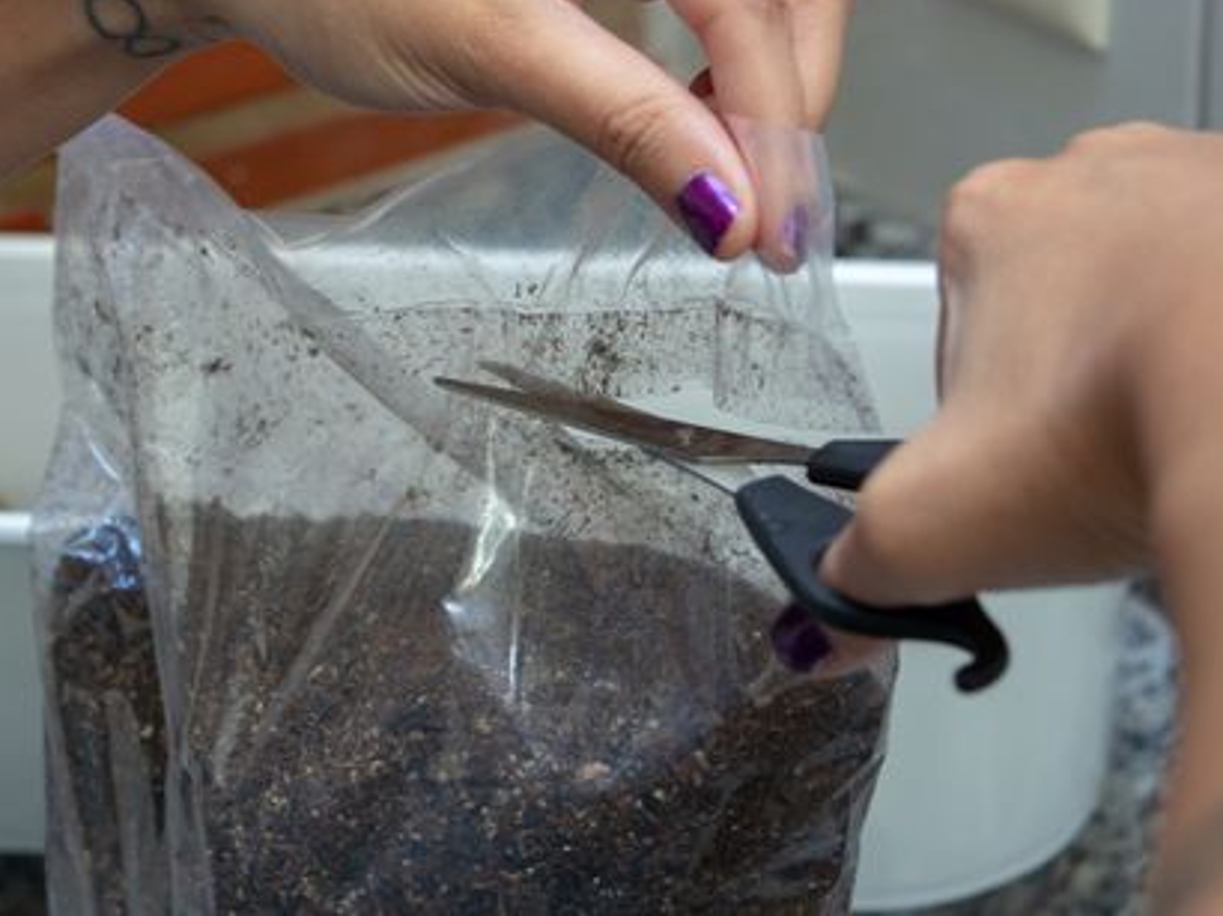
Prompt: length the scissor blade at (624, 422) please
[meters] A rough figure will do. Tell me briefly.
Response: It comes to about 0.11 metres.

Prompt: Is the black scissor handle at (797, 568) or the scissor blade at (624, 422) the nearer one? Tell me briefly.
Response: the black scissor handle

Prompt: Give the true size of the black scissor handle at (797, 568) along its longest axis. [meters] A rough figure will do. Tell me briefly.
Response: 0.08 metres or so.

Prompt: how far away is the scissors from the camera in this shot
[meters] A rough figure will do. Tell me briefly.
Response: Around 0.89 metres.

